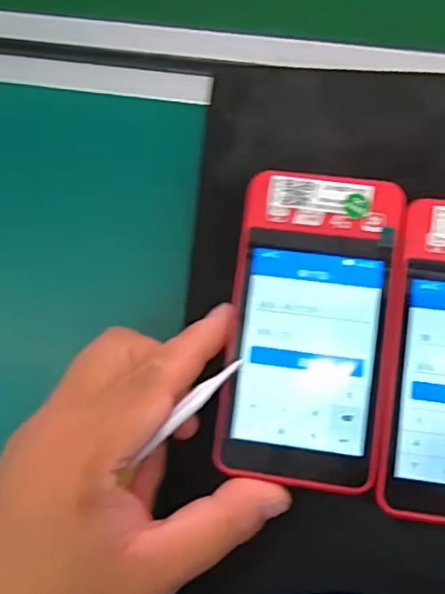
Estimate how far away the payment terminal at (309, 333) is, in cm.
23.7
